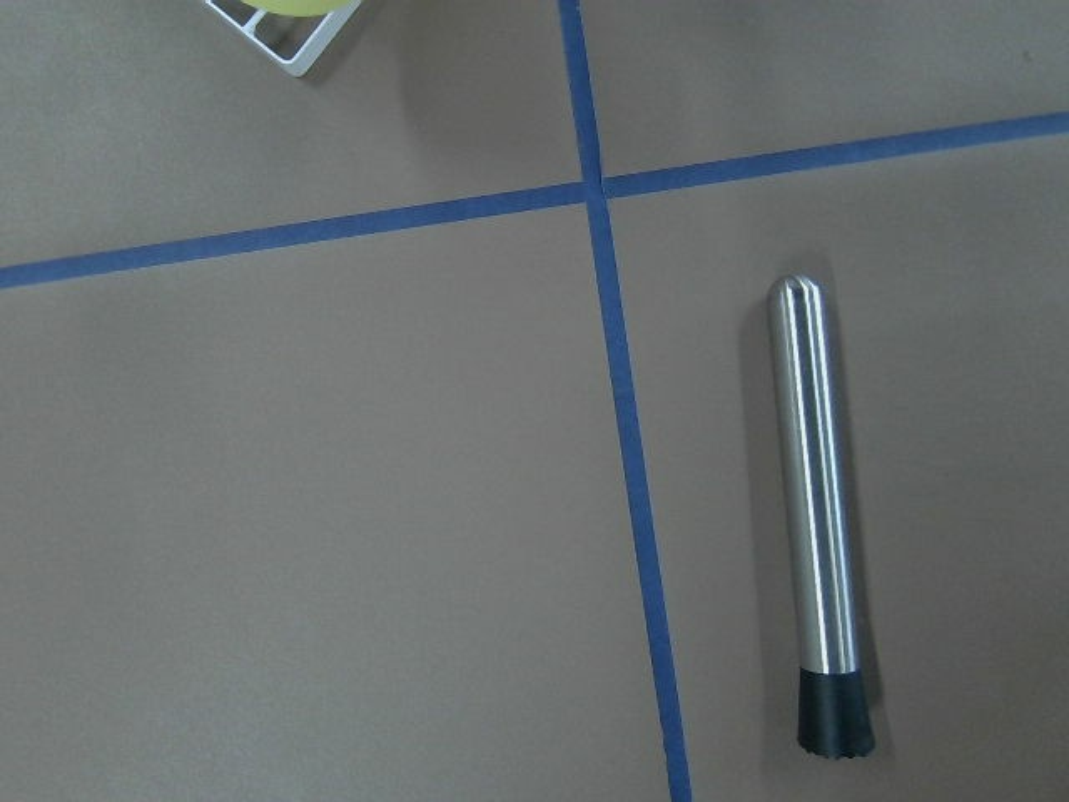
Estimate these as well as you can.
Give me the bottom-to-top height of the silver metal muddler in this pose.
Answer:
0.021m
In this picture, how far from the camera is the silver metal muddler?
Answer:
0.338m
